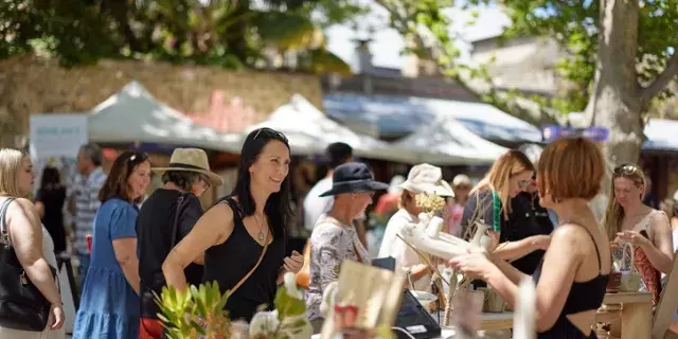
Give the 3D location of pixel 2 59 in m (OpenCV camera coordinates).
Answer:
(-4.82, -1.57, 13.84)

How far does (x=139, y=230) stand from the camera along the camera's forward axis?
15.6 ft

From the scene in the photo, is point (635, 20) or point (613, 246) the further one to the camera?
point (635, 20)

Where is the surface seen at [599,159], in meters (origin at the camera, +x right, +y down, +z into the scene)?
(0.83, -0.03, 3.10)

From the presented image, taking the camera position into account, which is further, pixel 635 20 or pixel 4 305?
pixel 635 20

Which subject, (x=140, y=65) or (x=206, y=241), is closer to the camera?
(x=206, y=241)

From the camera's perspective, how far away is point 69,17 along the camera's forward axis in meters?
14.7

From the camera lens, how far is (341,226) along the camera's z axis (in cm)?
475

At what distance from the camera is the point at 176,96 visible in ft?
51.4

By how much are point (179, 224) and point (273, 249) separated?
2.83ft

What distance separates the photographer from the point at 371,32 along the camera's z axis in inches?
550

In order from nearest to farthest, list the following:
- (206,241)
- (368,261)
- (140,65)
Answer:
(206,241)
(368,261)
(140,65)

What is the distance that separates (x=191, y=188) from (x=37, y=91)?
10.0 metres

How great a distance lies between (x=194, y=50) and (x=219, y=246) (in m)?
13.5

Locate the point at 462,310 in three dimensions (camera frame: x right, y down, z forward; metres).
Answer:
(0.30, 0.35, 2.37)

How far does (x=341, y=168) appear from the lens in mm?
5078

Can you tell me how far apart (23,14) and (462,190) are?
7290 mm

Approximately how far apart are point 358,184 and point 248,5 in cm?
1268

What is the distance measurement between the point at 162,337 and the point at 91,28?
452 inches

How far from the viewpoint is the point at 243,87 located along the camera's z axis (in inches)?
643

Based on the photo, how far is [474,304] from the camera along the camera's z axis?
2363 millimetres

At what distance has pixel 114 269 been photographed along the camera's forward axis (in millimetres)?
5430

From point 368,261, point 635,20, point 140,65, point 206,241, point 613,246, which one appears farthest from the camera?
point 140,65
